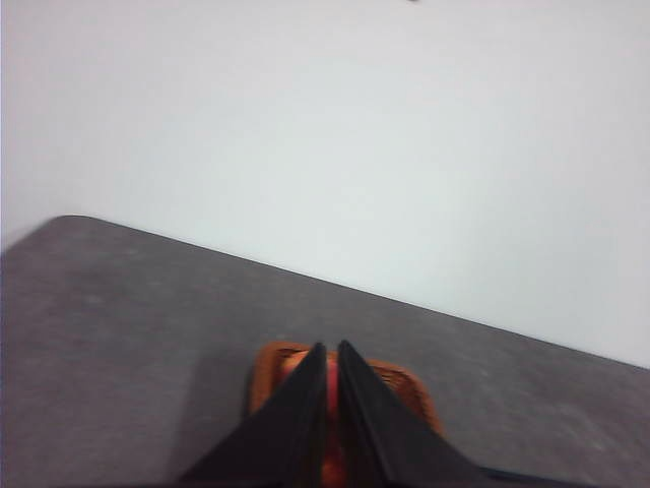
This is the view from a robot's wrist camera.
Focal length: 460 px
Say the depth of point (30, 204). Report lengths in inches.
I'd say 27.8 in.

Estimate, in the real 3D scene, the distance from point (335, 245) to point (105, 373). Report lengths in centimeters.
roughly 42.2 cm

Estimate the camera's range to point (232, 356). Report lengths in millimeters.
About 554 mm from the camera.

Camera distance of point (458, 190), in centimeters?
Looks like 76.3 cm.

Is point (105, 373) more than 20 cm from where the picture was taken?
Yes

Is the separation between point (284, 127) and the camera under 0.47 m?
No

